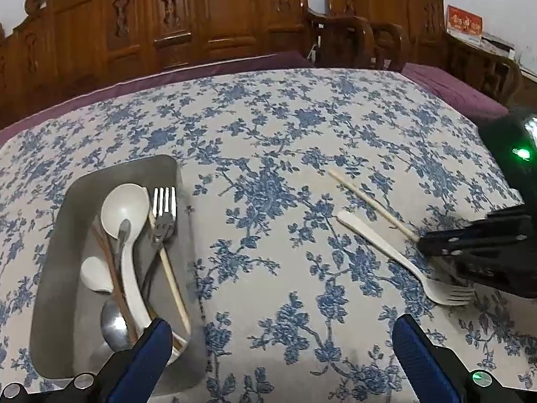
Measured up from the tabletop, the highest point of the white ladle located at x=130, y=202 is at 2.9 cm.
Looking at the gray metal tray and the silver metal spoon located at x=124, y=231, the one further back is the silver metal spoon.
